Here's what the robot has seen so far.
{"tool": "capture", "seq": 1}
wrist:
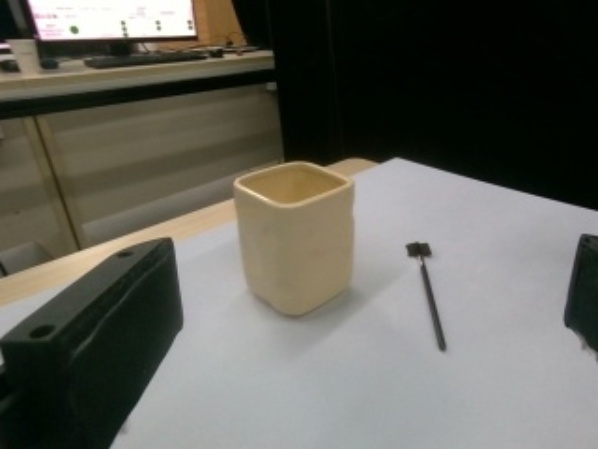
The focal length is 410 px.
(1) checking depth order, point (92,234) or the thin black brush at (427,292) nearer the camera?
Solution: the thin black brush at (427,292)
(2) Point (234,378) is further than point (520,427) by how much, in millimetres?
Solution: 51 mm
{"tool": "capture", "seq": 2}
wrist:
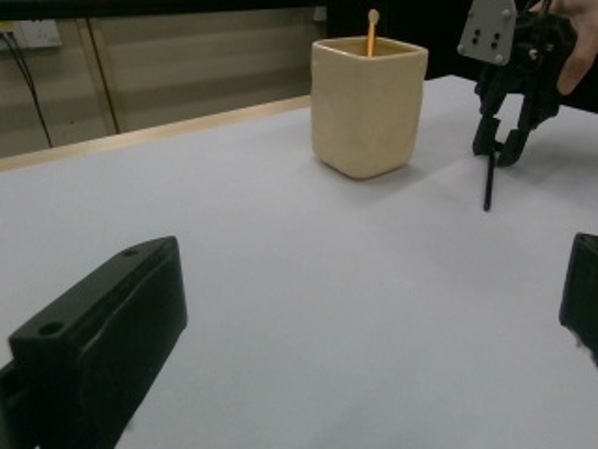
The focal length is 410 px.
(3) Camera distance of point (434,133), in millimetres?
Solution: 473 mm
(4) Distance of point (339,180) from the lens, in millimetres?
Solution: 374 mm
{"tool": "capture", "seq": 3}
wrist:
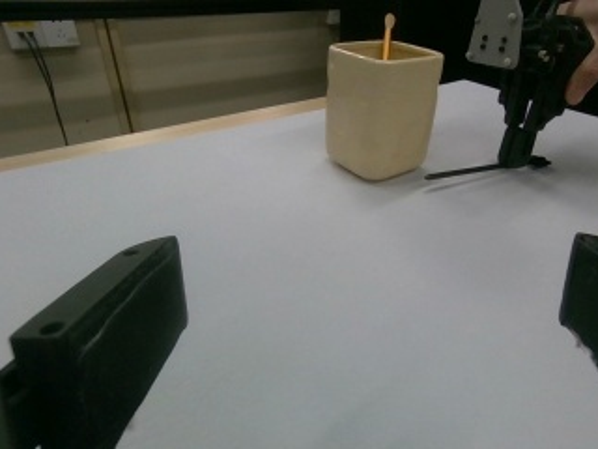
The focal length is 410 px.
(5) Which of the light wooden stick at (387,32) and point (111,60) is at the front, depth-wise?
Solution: the light wooden stick at (387,32)
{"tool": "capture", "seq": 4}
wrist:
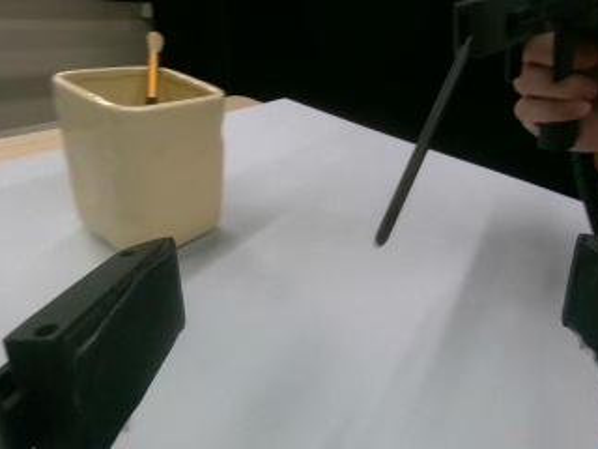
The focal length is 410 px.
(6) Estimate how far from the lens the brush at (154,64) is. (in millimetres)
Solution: 299 mm
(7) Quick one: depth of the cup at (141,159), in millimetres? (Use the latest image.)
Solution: 244 mm
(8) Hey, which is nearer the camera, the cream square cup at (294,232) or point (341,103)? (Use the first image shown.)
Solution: the cream square cup at (294,232)
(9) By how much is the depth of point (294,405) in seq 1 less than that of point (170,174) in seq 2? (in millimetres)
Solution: 109 mm
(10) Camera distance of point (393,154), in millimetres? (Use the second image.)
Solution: 370 mm
